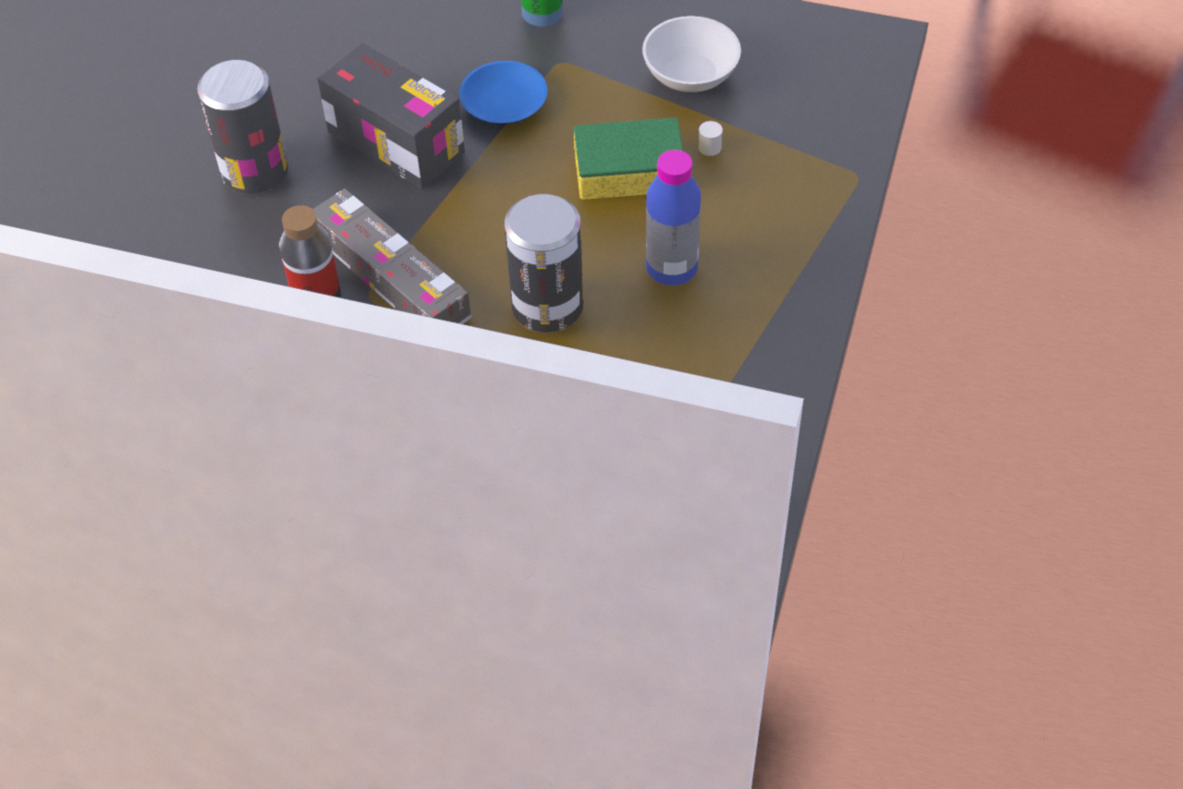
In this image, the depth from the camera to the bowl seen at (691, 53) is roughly 180 centimetres.
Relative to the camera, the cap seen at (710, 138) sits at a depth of 170 centimetres.
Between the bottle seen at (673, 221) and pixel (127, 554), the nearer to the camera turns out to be pixel (127, 554).
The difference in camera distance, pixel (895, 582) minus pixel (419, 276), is 77 centimetres.
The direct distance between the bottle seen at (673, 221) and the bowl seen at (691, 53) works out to 32 centimetres.
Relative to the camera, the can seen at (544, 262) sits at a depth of 151 centimetres.
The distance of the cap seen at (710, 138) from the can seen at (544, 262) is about 28 centimetres.
